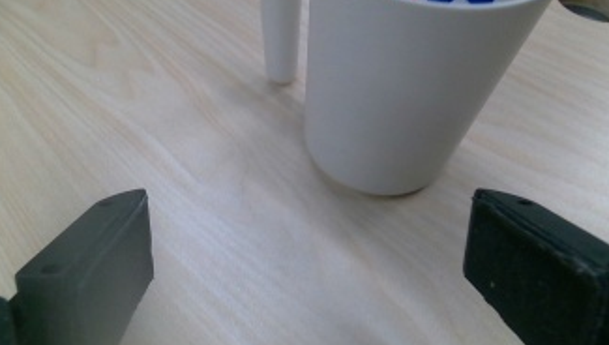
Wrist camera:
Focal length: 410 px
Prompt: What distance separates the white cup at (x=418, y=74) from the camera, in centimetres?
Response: It's about 12.6cm away.

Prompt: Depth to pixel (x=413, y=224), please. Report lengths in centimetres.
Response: Around 18.3cm.

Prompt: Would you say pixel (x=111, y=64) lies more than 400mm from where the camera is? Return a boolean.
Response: false

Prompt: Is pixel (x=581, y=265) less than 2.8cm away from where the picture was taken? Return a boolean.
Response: false

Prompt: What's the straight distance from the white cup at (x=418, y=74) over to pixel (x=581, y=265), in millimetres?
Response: Best guess: 73mm.

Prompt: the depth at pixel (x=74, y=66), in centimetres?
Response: The depth is 23.7cm.

